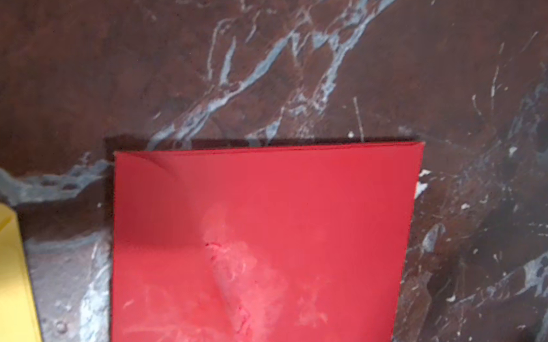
Prompt: Report the point-to-point distance between the point at (348,7) and the point at (454,246). I need it in cm. Number only.
Response: 10.5

Prompt: Give me the range from the camera to the point at (348,7). I need it in cm. Number only.
Response: 13.9

Prompt: quick check: the point at (264,179) or the point at (454,246) closer to cam?
Response: point at (264,179)

Prompt: What's the camera depth reading for the point at (134,299)? I need it in cm. Number only.
Response: 12.5

Prompt: Tell me the distance between the camera and the point at (339,203). I need it in cm. Number only.
Response: 15.5

Prompt: Quick one: depth of the point at (85,318)? I need it in cm. Number only.
Response: 12.2

Prompt: For this image, determine the depth of the point at (331,219). I need it in cm. Number only.
Response: 15.5

Prompt: What's the 3D distance the point at (264,179) to the point at (339,203)? I need it in cm. Number only.
Response: 3.1

